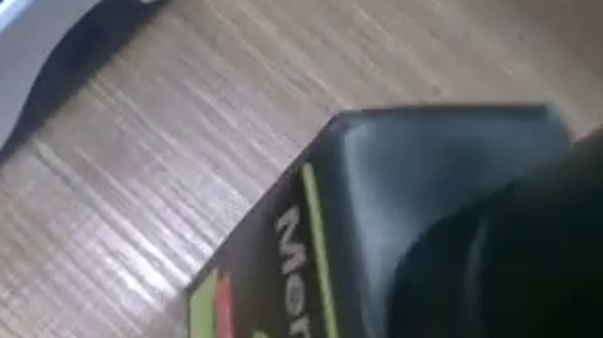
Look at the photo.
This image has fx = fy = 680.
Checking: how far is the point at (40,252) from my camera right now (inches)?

It's roughly 5.9 inches from the lens.

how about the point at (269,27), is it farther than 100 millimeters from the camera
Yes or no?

yes

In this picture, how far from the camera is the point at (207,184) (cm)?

Close to 17.3 centimeters.

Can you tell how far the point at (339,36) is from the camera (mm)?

204 millimeters, roughly.

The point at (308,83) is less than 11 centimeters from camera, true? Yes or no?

no

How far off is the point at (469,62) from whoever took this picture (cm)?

Somewhere near 21.7 centimeters.

